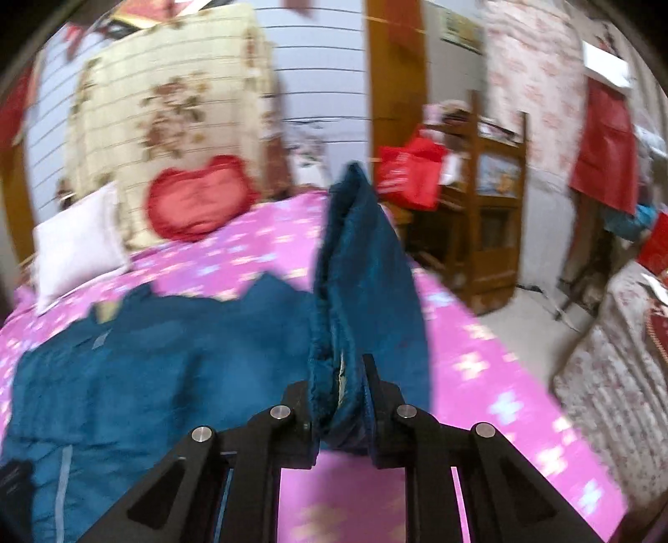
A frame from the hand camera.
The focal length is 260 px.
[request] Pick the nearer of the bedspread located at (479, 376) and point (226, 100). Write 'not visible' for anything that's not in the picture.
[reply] bedspread located at (479, 376)
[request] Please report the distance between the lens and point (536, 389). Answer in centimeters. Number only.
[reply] 24.5
